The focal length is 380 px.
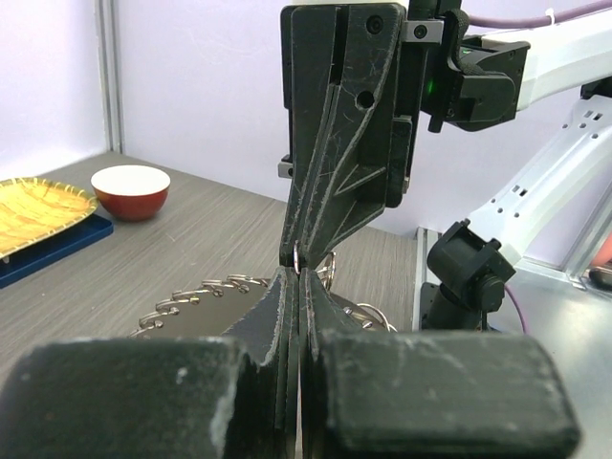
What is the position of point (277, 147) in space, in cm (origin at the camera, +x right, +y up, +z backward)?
(-5.9, 17.0, -76.5)

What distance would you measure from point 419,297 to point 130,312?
397 mm

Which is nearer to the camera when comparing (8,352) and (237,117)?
(8,352)

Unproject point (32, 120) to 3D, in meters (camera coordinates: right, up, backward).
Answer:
(-0.501, 0.204, -0.679)

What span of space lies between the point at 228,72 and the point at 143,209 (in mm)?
330

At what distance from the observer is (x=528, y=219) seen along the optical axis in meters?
0.402

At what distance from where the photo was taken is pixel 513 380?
0.032 meters

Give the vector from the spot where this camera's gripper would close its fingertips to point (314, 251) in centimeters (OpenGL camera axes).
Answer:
(0.6, 1.0, -0.7)

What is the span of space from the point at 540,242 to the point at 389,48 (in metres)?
0.692

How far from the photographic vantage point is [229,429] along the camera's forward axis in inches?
1.31

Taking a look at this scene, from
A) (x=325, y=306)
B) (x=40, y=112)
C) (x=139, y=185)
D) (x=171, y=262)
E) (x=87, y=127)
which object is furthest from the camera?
(x=87, y=127)

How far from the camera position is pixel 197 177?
2.640 ft

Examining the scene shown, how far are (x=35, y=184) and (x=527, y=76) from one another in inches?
26.60

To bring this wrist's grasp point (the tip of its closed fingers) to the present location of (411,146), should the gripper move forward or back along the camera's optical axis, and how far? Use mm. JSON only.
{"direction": "forward", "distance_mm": 53}

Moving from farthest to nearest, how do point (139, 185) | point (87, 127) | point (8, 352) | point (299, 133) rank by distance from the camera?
point (87, 127)
point (139, 185)
point (8, 352)
point (299, 133)

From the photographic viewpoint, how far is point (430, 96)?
10.79 inches

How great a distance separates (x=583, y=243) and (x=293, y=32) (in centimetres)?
72.5

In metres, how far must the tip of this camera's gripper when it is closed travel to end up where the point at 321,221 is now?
0.026

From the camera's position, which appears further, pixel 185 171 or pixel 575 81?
pixel 185 171

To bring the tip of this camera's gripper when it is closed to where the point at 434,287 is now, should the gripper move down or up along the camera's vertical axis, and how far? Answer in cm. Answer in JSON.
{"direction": "down", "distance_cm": 6.8}

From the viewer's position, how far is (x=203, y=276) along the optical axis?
0.520 m

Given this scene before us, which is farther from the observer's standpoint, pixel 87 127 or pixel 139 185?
pixel 87 127

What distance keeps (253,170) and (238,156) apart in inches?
1.75

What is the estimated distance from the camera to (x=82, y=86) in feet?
2.499

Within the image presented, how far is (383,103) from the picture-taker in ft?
0.589

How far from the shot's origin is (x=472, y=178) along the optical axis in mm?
696

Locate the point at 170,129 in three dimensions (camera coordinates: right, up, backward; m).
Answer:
(-0.300, 0.225, -0.825)
